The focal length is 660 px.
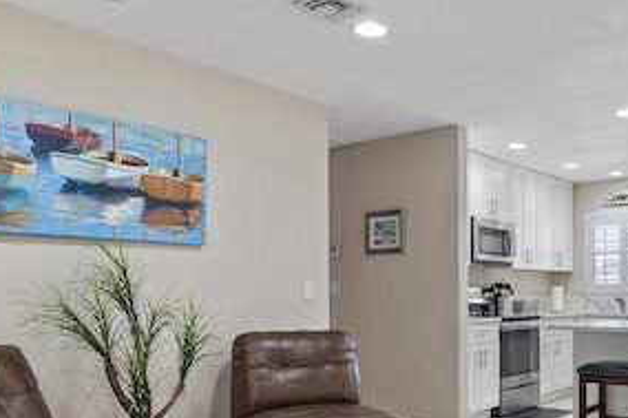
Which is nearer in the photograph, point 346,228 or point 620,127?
point 620,127

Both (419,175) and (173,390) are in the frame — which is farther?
(419,175)

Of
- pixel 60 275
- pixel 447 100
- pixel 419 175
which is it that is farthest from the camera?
pixel 419 175

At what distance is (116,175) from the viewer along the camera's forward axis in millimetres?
3842

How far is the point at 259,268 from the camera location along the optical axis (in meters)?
4.41

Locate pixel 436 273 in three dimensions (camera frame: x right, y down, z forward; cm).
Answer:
(100, 52, 526)

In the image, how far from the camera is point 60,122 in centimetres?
368

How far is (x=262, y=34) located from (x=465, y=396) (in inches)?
123

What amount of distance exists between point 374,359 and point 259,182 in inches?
80.9

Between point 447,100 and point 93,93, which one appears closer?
point 93,93

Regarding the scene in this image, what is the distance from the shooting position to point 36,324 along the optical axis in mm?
3515

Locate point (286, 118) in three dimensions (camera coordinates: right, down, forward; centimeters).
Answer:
(-14, -59, 469)

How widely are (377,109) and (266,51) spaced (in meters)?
1.24

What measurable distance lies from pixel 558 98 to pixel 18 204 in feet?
10.7

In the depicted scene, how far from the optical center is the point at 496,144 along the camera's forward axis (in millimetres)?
5894

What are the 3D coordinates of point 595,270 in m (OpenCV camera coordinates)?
(3.31, 0.71, 7.27)

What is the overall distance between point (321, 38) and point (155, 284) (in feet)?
5.33

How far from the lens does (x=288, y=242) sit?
4576mm

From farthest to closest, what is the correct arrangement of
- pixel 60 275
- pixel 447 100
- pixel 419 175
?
pixel 419 175 > pixel 447 100 > pixel 60 275

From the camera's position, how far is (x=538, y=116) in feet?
16.1

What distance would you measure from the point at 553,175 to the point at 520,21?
169 inches

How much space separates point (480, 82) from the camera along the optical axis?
13.9 feet

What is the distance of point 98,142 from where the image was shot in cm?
380
